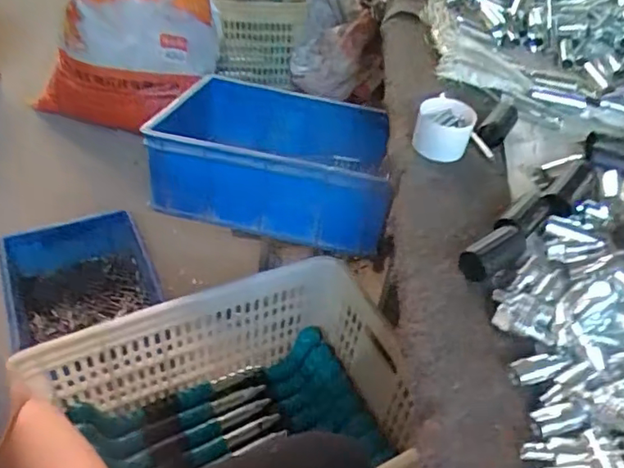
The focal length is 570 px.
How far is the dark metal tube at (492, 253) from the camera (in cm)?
54.2
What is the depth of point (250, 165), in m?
0.896
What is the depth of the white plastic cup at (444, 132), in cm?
69.1
